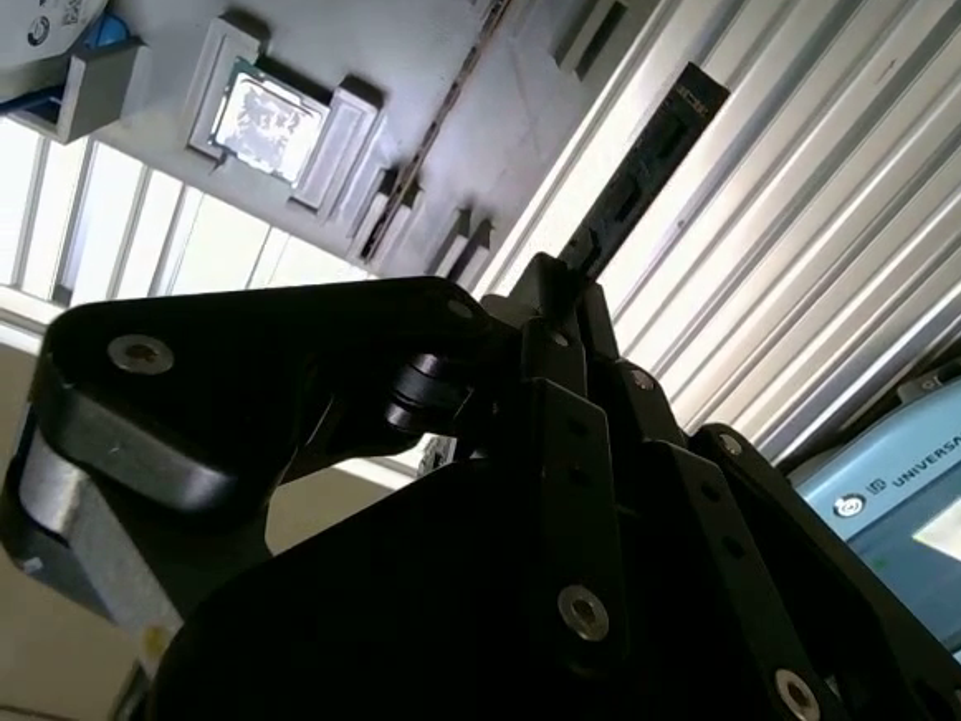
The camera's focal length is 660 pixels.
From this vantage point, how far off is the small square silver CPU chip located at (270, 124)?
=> 25.0 centimeters.
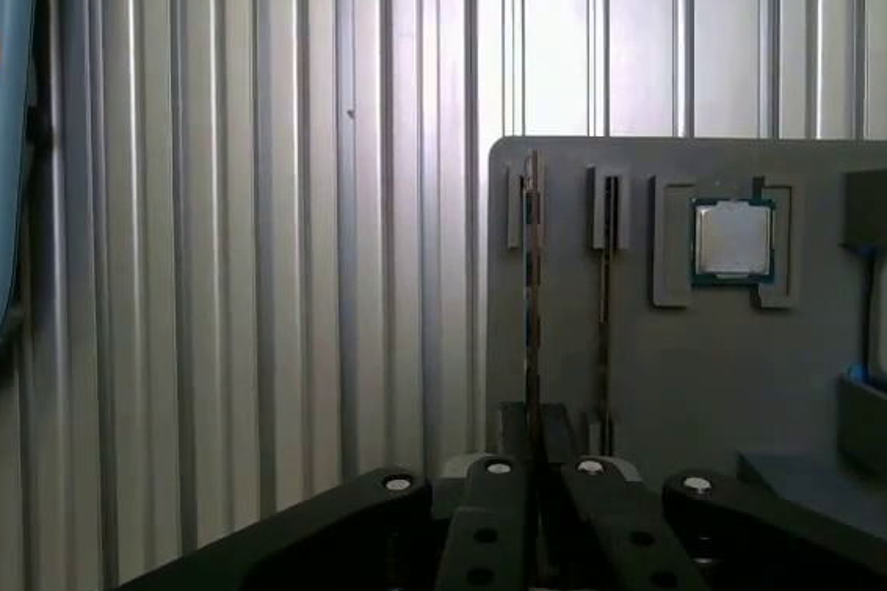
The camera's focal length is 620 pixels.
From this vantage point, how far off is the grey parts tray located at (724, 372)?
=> 28.0 centimeters.
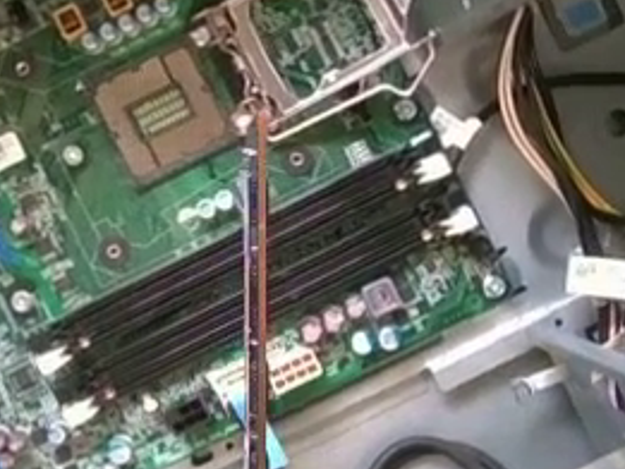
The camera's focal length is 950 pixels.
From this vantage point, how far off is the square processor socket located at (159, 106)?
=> 34.6 centimeters.
